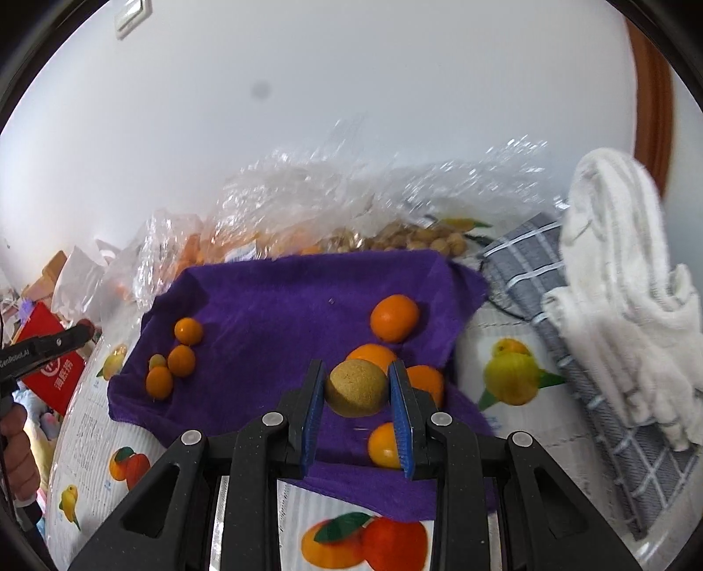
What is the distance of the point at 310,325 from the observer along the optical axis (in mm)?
258

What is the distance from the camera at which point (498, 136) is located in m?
0.269

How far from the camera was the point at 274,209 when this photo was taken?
30.9cm

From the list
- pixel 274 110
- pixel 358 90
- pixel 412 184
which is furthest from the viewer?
pixel 274 110

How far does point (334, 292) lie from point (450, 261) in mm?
123

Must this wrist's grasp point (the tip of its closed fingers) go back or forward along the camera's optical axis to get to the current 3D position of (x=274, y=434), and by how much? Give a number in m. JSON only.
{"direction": "back", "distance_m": 0.059}

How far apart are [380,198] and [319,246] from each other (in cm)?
8.6

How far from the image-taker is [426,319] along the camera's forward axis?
8.69 inches

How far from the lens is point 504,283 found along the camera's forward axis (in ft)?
0.735

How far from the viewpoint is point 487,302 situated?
0.808ft

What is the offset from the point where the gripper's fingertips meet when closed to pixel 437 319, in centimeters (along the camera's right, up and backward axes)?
(6.3, 2.1, -7.7)

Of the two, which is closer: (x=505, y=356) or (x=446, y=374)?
(x=446, y=374)

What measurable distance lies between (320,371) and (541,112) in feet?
1.316

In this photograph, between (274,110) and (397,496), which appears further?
(274,110)

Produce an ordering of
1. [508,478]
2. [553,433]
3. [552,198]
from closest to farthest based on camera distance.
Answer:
[508,478] < [553,433] < [552,198]

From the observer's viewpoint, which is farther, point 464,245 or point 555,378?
point 464,245

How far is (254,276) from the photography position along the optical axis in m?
0.303

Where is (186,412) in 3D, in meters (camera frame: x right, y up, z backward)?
(-0.159, -0.106, -0.202)

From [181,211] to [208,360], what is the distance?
31.0 centimetres

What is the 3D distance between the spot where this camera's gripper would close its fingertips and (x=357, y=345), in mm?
102

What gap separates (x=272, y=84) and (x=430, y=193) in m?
0.251

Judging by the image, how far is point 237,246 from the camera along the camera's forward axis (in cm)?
32.1

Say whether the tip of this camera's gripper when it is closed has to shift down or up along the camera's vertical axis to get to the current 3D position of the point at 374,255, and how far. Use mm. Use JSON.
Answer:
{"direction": "up", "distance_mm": 80}

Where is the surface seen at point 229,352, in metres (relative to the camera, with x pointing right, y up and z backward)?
(-0.128, -0.054, -0.248)

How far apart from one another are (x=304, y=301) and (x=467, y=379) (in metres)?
0.178

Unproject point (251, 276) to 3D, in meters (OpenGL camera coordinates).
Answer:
(-0.125, 0.026, -0.303)

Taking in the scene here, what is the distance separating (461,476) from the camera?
0.170 feet
